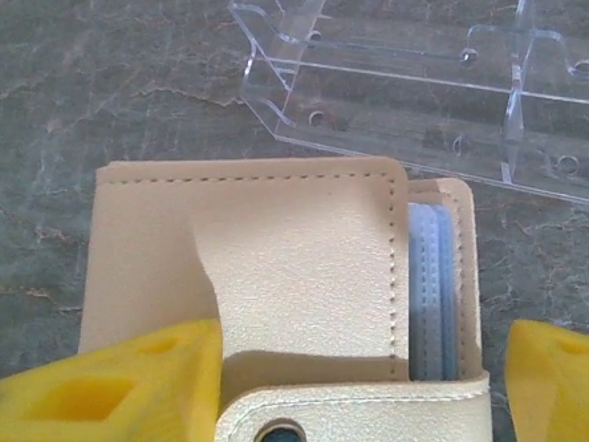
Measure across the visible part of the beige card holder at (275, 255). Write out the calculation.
Physical size: about 7.3 cm
Opposite edges: (82, 315), (479, 315)
Apparent size = 479 - 82 = 397 px
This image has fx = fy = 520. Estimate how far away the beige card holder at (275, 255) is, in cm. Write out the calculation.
Distance from the camera = focal length * physical size / apparent size = 520 * 7.3 / 397 = 9.6 cm
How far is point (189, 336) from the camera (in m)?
0.08
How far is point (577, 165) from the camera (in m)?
0.17
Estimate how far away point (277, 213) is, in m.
0.10
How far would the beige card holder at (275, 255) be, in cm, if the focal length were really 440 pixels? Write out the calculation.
Distance from the camera = focal length * physical size / apparent size = 440 * 7.3 / 397 = 8.1 cm
